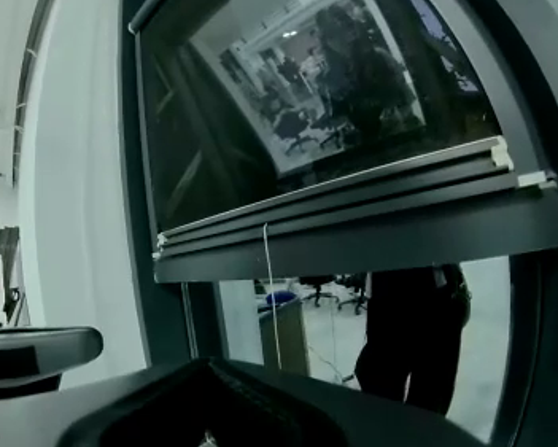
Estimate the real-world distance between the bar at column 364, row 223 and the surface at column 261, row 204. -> 6 inches
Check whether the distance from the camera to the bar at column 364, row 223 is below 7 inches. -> No
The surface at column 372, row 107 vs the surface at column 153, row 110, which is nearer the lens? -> The surface at column 372, row 107
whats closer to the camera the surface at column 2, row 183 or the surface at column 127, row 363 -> The surface at column 127, row 363
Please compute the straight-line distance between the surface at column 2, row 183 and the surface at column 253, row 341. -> 176 inches
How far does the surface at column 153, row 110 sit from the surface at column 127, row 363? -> 27 inches
